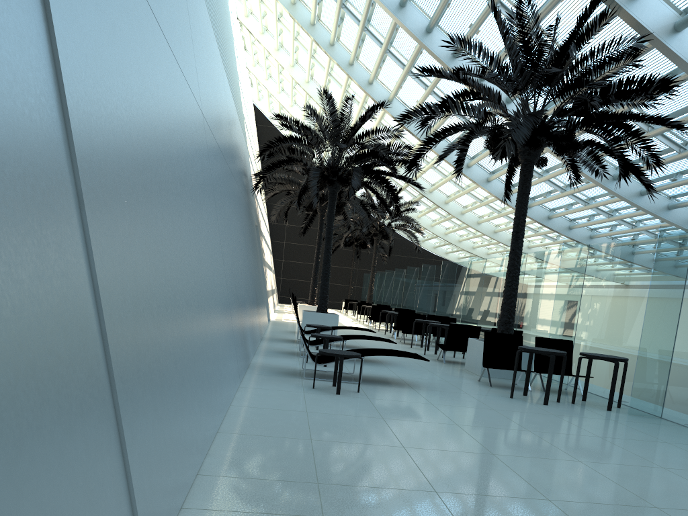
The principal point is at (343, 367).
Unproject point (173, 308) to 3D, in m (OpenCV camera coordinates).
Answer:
(-1.10, -0.38, 3.75)

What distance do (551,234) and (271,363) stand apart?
2089 cm

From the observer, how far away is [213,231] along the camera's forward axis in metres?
6.54

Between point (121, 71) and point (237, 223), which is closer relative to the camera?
point (121, 71)

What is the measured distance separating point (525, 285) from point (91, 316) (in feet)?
41.1

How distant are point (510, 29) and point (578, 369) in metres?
5.93

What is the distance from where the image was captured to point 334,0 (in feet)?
60.5

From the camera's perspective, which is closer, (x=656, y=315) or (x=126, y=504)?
(x=126, y=504)

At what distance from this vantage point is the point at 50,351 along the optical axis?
1843mm

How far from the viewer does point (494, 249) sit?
33957 millimetres

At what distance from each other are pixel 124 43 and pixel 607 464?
4.97 meters

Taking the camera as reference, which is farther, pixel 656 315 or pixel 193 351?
pixel 656 315

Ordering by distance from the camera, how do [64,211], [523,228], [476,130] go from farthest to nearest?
[523,228] → [476,130] → [64,211]

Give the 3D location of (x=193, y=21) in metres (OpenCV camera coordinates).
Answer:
(-1.86, -4.25, 7.20)

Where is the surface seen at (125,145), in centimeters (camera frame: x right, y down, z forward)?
(-114, -115, 304)

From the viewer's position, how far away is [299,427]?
216 inches

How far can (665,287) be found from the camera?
8.11 meters

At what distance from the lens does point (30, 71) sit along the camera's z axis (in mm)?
1963

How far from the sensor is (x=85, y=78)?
98.5 inches

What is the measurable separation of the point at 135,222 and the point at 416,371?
803 centimetres

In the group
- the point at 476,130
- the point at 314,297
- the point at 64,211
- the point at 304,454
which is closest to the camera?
the point at 64,211

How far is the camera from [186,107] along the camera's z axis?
5600mm

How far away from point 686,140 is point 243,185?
10.6 metres
